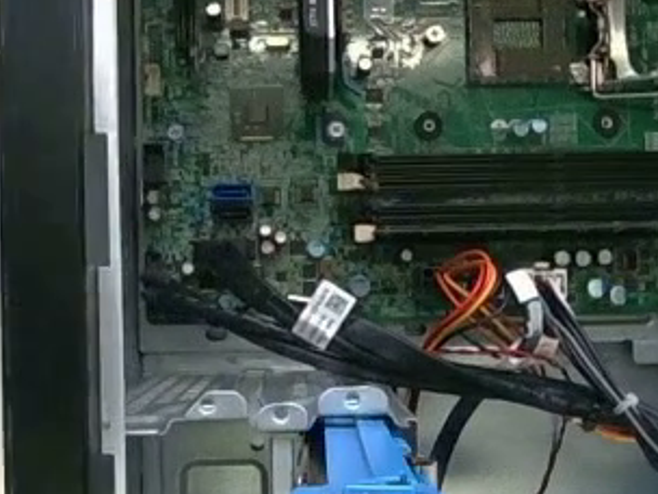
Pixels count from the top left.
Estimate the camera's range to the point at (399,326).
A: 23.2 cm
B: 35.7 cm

B: 35.7 cm

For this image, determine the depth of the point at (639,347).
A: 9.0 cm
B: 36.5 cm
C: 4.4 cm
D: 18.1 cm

B: 36.5 cm

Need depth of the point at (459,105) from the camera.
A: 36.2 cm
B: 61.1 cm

A: 36.2 cm

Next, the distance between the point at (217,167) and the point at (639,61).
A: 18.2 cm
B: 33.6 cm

A: 18.2 cm

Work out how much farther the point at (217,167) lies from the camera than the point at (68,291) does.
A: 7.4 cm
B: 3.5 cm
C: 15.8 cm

C: 15.8 cm

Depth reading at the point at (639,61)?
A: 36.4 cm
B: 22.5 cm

A: 36.4 cm

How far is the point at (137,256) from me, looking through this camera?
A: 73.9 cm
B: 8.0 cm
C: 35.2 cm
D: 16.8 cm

C: 35.2 cm

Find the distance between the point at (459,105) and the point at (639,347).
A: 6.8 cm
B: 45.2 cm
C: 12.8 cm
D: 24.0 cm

C: 12.8 cm

